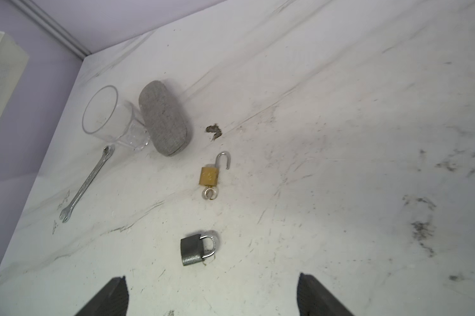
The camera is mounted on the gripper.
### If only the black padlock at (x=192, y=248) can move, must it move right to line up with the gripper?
yes

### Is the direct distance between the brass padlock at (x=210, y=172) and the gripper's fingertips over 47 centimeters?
no

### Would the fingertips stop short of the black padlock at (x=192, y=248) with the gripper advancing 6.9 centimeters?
yes

